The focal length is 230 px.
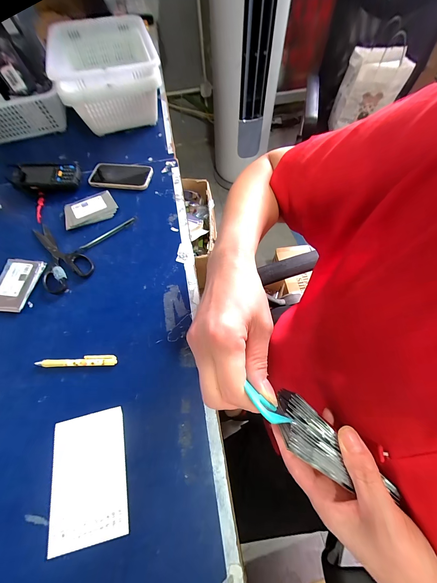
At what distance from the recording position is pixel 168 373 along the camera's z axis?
14.54 inches

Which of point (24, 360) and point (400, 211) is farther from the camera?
point (24, 360)

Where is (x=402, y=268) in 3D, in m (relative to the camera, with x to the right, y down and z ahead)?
(0.154, -0.019, 0.191)

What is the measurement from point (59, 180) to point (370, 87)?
1314mm

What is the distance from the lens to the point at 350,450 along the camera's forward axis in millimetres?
181

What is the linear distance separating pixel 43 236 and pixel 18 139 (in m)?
0.47

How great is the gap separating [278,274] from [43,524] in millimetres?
562

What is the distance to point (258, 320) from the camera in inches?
7.15

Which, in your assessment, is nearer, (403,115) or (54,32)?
(403,115)

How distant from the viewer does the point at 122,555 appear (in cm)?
27.6

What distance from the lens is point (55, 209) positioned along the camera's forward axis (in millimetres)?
552

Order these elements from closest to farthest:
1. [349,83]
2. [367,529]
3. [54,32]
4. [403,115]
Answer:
[367,529] < [403,115] < [54,32] < [349,83]

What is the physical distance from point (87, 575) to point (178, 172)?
721 millimetres

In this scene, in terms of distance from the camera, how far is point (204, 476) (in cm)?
30.8

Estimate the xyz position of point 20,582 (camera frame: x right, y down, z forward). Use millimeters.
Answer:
(-235, 345, 271)

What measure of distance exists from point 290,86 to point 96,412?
7.668 feet

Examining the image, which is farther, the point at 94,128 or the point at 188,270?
the point at 94,128

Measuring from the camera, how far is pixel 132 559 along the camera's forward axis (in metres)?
0.28

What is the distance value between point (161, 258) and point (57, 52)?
29.34 inches

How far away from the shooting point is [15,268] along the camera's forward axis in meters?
0.46

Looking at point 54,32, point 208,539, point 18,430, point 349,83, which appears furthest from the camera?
point 349,83

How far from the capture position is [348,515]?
18.0 centimetres

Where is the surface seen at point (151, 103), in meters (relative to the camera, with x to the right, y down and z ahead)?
(-0.190, -0.537, 0.654)
